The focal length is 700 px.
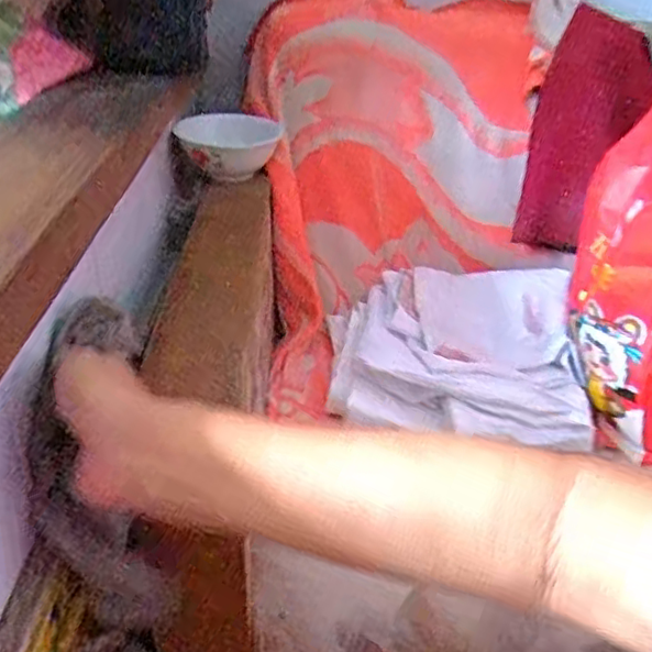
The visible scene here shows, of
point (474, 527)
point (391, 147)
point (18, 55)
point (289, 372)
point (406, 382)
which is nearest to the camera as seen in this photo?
point (474, 527)

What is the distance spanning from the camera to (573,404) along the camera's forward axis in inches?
30.46

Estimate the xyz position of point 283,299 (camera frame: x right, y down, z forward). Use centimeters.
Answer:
(-5.6, -3.4, 92.3)

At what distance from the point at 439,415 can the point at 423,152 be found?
392 mm

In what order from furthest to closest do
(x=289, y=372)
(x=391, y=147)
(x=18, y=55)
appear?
1. (x=391, y=147)
2. (x=289, y=372)
3. (x=18, y=55)

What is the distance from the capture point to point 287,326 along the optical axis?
3.024 feet

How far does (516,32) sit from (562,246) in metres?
0.286

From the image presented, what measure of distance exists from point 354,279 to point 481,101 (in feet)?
1.107

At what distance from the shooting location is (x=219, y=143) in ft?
2.886

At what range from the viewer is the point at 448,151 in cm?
95.7

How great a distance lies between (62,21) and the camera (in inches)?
27.70

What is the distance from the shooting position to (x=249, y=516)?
36.4 centimetres

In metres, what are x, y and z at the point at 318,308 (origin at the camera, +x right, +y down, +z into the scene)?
(-0.010, -0.023, 0.945)

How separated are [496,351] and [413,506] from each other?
50.6 cm

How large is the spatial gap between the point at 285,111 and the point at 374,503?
27.33 inches

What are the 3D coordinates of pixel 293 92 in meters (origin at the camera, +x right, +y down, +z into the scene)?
(-0.043, -0.306, 0.932)

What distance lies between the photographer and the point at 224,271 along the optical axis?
88.0 centimetres

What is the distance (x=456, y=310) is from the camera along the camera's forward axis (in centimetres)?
88.7

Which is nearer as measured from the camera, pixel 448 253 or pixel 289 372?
pixel 289 372

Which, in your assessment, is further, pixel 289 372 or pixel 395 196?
pixel 395 196

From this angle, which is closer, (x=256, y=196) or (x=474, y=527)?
(x=474, y=527)

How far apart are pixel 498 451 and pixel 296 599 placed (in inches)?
11.57

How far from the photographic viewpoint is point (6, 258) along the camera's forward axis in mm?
395
